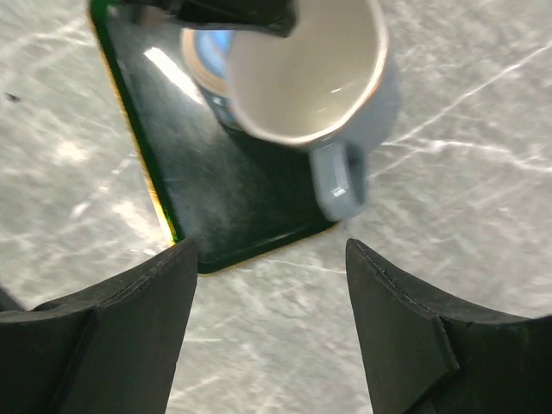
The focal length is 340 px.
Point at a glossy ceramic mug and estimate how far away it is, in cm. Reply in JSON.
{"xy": [296, 90], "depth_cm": 18.2}
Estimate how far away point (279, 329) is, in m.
0.36
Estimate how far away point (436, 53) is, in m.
0.37
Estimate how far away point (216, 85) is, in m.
0.24
